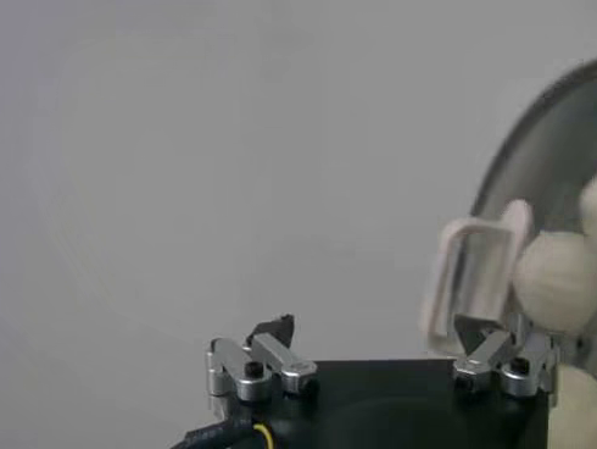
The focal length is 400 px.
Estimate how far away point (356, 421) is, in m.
0.136
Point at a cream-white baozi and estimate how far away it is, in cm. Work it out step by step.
Location: (559, 270)
Endpoints: (538, 323), (582, 236)
Apparent span = √((582 − 538)² + (323 − 236)²) = 97 px
Real span ≈ 7.4 cm
Distance from the camera = focal length × real span / apparent span = 400 × 7.4 / 97 = 30.5 cm
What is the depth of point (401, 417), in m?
0.136
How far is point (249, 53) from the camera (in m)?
0.510
